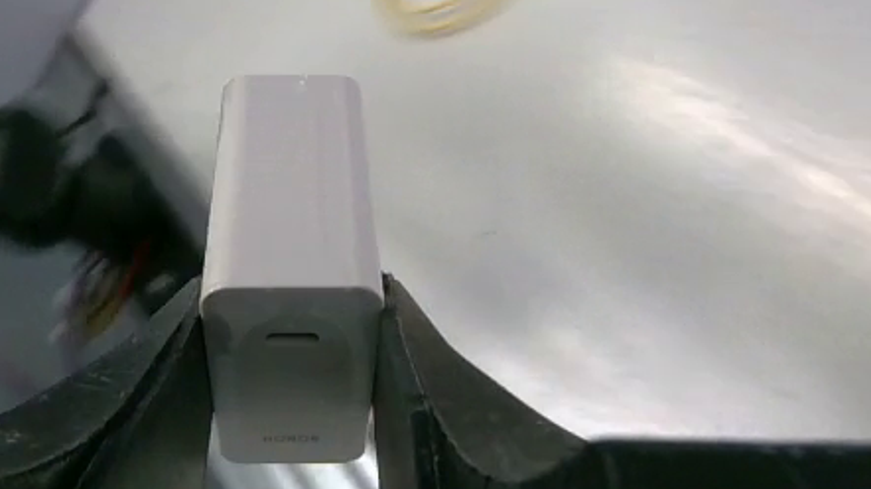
For a two-finger grasp, how wide is the adapter at <292, 271>? Answer: 1 inch
Work out how long the adapter at <292, 271> is. Answer: 3 inches
What's the depth to the adapter at <292, 271>? Answer: 5 inches
